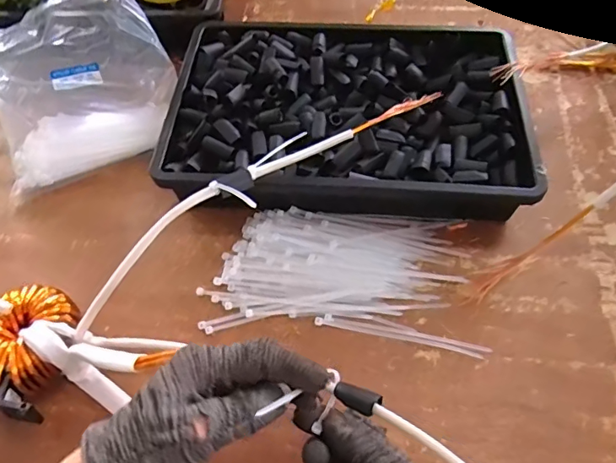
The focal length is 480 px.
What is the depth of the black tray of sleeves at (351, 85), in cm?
52.6
